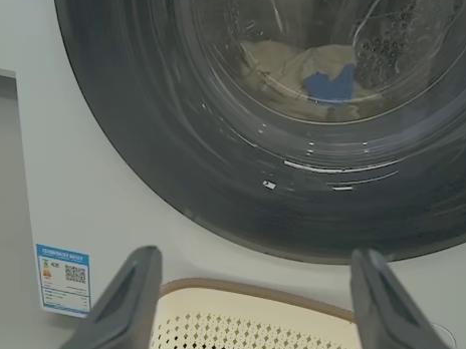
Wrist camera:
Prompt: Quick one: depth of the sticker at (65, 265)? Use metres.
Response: Close to 0.600 metres.

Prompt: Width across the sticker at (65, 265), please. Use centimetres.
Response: About 6.4 centimetres, judging by the image.

